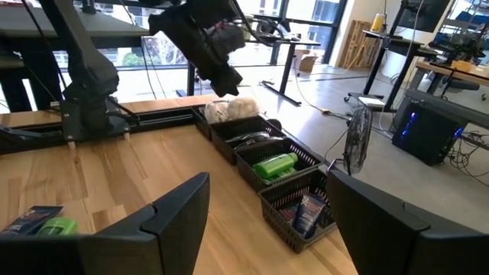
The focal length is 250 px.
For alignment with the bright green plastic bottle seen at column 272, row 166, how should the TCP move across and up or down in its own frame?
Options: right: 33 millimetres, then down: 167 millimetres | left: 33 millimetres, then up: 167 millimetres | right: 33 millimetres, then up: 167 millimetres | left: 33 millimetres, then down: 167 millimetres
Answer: right: 33 millimetres, then down: 167 millimetres
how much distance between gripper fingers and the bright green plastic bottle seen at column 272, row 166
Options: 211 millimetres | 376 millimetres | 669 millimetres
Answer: 376 millimetres
